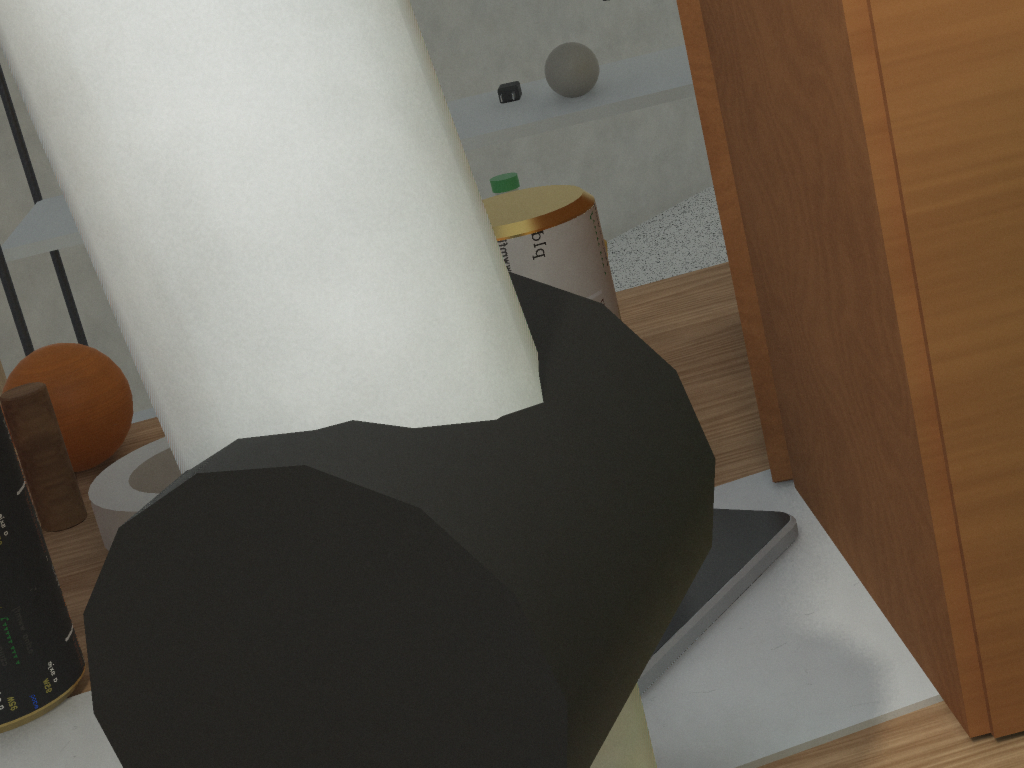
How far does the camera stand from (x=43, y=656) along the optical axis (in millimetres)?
704

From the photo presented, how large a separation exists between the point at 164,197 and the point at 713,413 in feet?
1.698

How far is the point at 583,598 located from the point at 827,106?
0.683ft

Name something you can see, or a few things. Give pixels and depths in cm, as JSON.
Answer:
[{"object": "cylinder", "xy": [43, 456], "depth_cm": 89.7}]

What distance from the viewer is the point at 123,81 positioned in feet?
1.183

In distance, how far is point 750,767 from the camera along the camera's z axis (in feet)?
1.855

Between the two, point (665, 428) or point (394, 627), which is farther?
point (665, 428)

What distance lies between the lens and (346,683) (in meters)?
0.374

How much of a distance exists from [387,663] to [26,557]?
0.365 meters

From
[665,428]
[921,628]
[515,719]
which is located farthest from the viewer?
[921,628]

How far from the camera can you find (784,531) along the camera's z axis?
2.283ft

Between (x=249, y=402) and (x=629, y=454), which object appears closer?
(x=249, y=402)

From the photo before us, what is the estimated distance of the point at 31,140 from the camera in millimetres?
3468

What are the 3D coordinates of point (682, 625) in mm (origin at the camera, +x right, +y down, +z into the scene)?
(57, 81, 641)

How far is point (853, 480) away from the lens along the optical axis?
24.72 inches

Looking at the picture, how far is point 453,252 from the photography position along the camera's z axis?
38.6 cm

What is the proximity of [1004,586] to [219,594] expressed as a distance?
0.250 m

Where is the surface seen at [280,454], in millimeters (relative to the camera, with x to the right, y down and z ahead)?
(-44, 13, 367)
